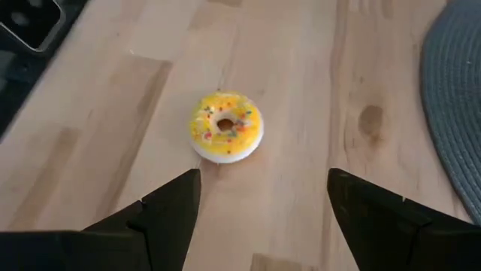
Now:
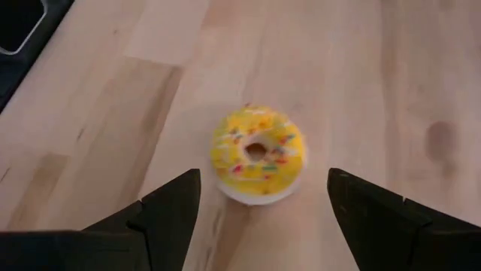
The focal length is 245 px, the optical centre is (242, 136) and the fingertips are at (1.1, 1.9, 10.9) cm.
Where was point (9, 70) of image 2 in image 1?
[34, 63]
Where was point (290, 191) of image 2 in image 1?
[248, 152]
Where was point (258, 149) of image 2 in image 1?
[227, 123]
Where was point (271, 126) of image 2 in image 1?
[235, 104]
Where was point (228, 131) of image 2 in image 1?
[202, 108]
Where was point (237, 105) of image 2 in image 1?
[213, 90]
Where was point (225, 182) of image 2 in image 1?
[199, 145]
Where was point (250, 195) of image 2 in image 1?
[218, 155]
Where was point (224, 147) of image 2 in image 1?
[199, 120]
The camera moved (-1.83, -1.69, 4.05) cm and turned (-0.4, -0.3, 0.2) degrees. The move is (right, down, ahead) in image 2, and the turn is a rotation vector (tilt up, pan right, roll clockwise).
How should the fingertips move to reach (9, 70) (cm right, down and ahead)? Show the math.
Same point in image 1: (34, 63)
Lens distortion: small
With the camera's turn undone = (34, 63) rotated by (0.4, 0.3, -0.2) degrees = (36, 62)
Parallax in x = 36 - 9 = 27 px
Pixels from centre = 36 - 242 = -206 px
Depth = (focal length * move right - pixels from centre * move ahead) / parallax = (245 * (-1.83) - (-206) * 4.05) / 27 = (-448.35 - (-834.3)) / 27 = 385.95 / 27 = 14.3 cm
Right of the camera ~ -13.8 cm
Down from the camera ~ -3.9 cm
From the fingertips = (right, down, depth) - fingertips = (-13.8, -3.9, 14.3) - (1.1, 1.9, 10.9) = (-14.9, -5.8, 3.4) cm
Between the fingers? no
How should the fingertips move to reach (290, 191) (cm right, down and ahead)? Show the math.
Same point in image 1: (248, 152)
Lens distortion: small
With the camera's turn undone = (248, 152) rotated by (0.4, 0.3, -0.2) degrees = (249, 150)
Parallax in x = 249 - 290 = -41 px
Pixels from centre = 249 - 242 = 7 px
Depth = (focal length * move right - pixels from centre * move ahead) / parallax = (245 * (-1.83) - 7 * 4.05) / (-41) = (-448.35 - 28.35) / (-41) = -476.7 / (-41) = 11.6 cm
Right of the camera = (x - centre x) * depth / focal length = (290 - 242) * 11.6 / 245 = 2.3 cm
Down from the camera = (y - centre y) * depth / focal length = (191 - 136) * 11.6 / 245 = 2.6 cm
From the fingertips = (right, down, depth) - fingertips = (2.3, 2.6, 11.6) - (1.1, 1.9, 10.9) = (1.2, 0.7, 0.7) cm
Between the fingers? yes
